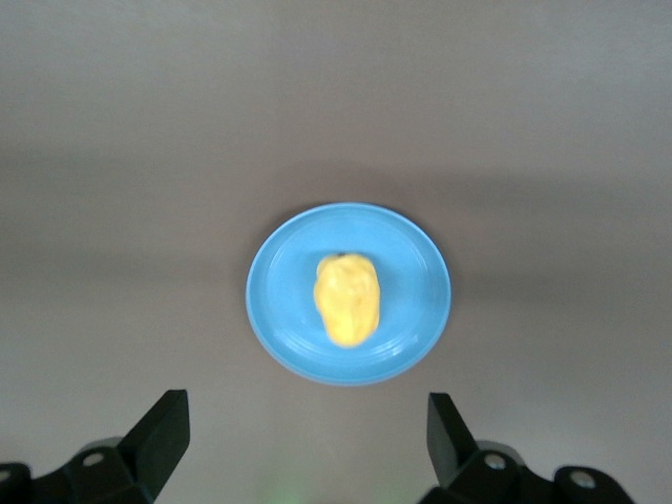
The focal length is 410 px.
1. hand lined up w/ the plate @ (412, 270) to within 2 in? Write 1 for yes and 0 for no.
0
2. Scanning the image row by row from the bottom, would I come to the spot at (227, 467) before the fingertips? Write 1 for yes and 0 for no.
1.
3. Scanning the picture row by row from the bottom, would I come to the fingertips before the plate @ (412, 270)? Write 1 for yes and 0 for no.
1.
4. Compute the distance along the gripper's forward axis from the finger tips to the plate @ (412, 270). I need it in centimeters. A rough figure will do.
23 cm or so.
